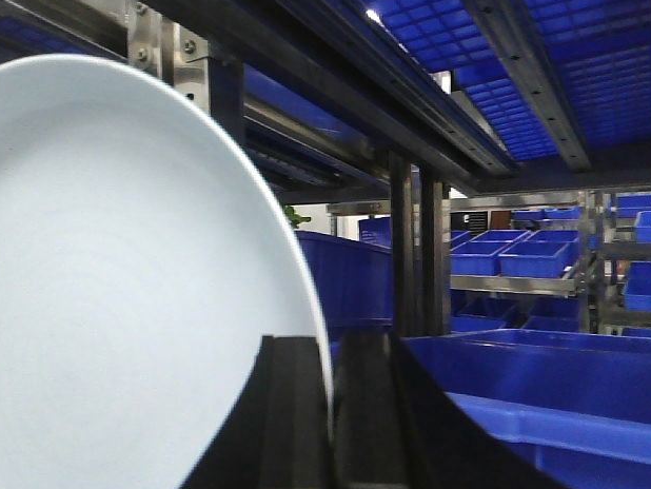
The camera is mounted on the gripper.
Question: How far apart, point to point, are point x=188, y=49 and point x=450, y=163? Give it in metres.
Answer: 0.622

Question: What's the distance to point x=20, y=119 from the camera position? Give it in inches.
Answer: 6.3

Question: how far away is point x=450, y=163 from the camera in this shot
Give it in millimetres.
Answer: 1010

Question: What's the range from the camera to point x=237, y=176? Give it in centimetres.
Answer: 13.6

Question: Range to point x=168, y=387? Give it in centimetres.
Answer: 15.4

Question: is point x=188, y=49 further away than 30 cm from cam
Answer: yes

